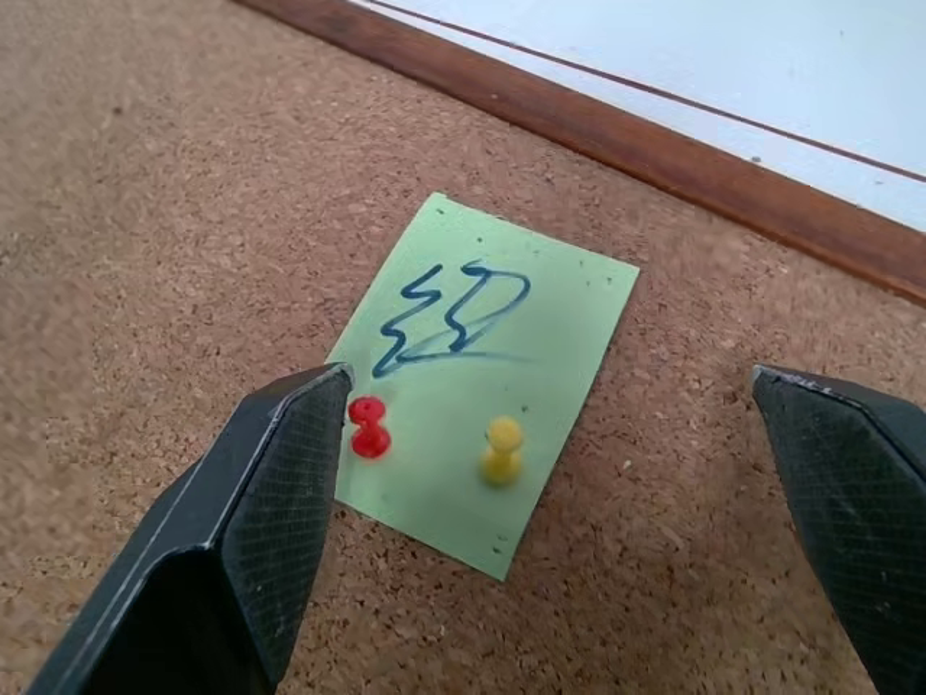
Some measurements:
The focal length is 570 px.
Q: In the image, is the red pushpin at column 371, row 440 down or up with respect to the green note?
A: down
Q: For reaching the green note, does the yellow pushpin at column 502, row 456 go up or down in the picture?
A: up
Q: So the gripper opens to 30 mm. Is the green note too wide for it?
A: yes
